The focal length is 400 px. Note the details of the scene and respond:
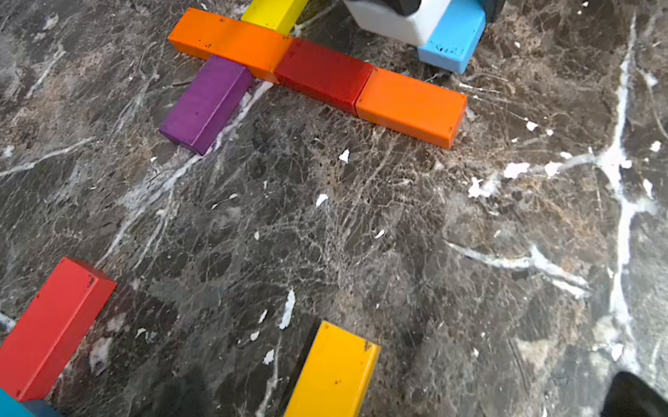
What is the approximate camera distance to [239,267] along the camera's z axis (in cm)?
24.0

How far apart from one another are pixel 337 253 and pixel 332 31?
0.485ft

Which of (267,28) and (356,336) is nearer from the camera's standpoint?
(356,336)

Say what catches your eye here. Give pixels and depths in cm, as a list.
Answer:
- purple block [204,101]: 26.6 cm

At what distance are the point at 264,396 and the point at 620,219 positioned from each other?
0.645 ft

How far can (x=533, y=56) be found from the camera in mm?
230

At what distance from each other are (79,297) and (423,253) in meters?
0.18

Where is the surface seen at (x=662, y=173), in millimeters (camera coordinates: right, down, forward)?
(175, -17, 190)

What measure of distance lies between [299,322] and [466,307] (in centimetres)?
8.5

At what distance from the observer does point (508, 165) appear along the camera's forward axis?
0.703 ft

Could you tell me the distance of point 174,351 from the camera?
0.771ft

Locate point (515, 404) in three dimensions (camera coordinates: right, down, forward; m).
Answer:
(0.083, 0.083, 0.182)

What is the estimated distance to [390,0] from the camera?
0.12m

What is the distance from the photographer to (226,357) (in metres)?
0.23

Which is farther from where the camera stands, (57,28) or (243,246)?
(57,28)

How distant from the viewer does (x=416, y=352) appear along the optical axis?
7.90 inches

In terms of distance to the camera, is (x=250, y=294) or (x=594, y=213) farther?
(x=250, y=294)

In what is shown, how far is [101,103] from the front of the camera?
12.08 inches
